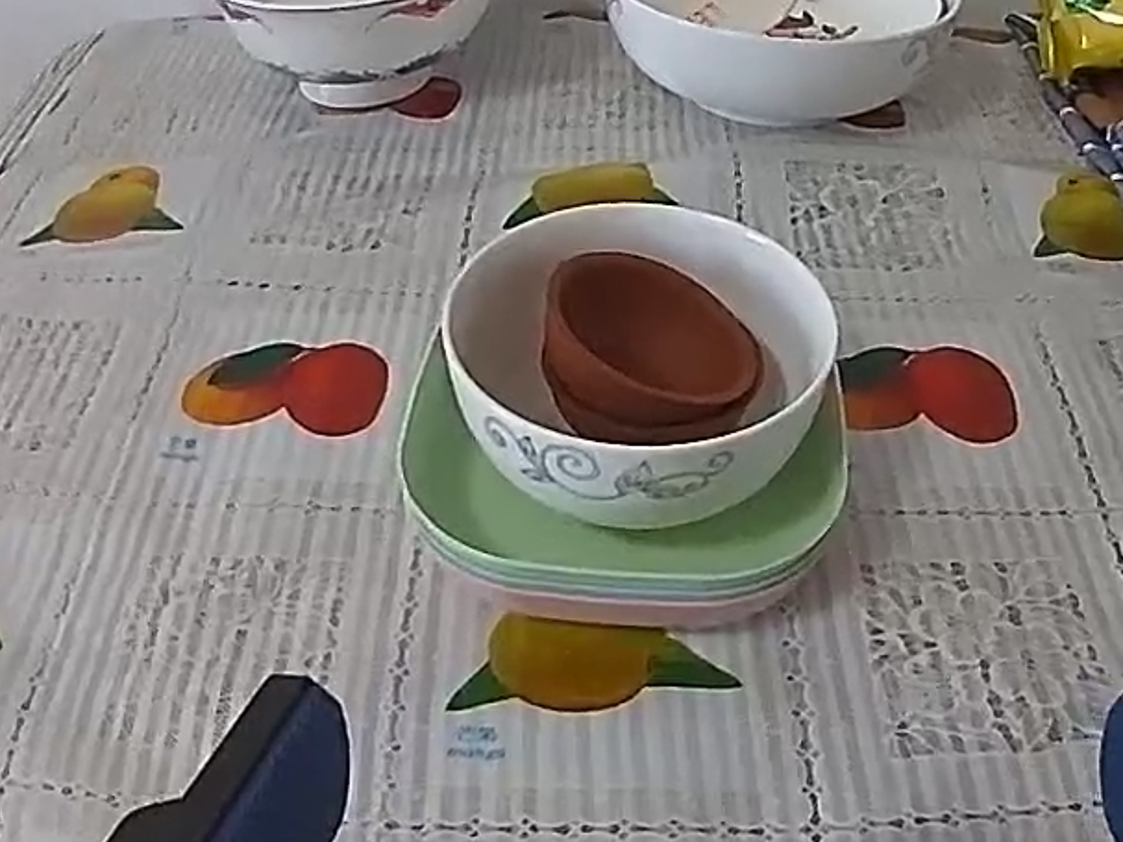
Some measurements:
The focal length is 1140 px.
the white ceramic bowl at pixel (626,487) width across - 119 millimeters
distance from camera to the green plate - 337 millimeters
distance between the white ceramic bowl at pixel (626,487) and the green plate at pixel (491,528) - 49 millimeters
